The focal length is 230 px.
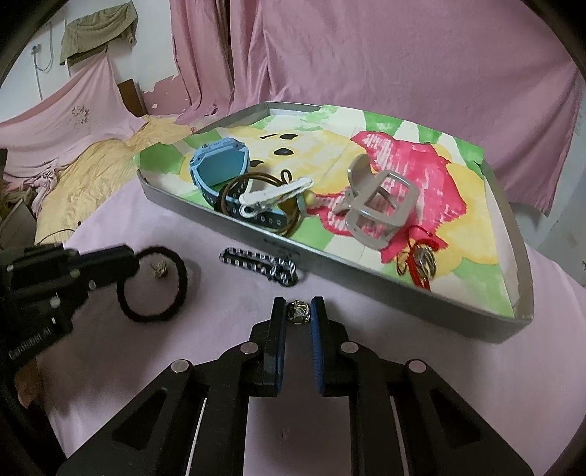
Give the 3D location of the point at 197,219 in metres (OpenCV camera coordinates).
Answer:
(-0.076, -0.022, 0.164)

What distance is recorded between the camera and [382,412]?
0.05 m

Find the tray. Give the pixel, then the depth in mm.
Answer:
(366, 273), 104 mm

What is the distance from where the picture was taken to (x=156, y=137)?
4.045 ft

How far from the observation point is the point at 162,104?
1.53 m

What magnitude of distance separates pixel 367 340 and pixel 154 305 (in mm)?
137

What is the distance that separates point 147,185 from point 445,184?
30.4 centimetres

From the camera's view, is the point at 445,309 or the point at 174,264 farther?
the point at 174,264

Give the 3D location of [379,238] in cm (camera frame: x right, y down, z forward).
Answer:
(5.9, -0.6, 14.9)

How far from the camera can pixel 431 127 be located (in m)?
0.65

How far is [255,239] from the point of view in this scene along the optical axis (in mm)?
136

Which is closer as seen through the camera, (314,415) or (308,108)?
(314,415)

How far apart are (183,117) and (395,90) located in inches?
57.96

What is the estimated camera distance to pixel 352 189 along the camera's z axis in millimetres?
144

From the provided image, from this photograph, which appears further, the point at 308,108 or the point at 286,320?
the point at 308,108

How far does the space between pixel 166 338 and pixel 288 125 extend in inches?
11.91

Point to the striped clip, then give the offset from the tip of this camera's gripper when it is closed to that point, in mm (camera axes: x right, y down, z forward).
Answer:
(260, 262), offset (-23, -27, 14)

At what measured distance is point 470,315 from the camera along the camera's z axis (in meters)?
0.09

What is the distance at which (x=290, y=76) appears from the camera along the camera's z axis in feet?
2.31

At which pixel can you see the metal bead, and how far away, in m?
(299, 311), 0.122 m
